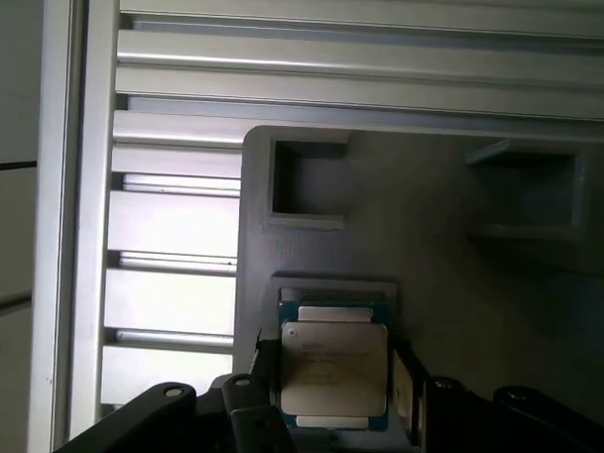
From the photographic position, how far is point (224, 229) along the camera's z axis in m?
0.20

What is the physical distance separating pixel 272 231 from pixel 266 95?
0.07 m

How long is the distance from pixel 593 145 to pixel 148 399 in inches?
8.56

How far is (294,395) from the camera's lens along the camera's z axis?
15.4 centimetres

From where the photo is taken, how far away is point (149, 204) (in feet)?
0.65

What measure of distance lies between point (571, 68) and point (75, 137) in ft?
0.82

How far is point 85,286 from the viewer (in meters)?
0.20

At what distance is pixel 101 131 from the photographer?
0.20 m

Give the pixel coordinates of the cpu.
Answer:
[334, 373]

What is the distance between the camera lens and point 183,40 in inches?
7.68

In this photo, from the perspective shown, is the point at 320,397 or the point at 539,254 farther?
the point at 539,254

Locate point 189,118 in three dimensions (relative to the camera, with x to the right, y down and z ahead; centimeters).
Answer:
(-5.6, -5.4, 19.6)

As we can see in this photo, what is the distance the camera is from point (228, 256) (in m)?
0.20

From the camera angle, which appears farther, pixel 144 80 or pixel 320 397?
pixel 144 80

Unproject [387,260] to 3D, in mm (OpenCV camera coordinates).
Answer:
(41, 16, 188)

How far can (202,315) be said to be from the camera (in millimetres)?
198

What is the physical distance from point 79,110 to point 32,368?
0.439 feet
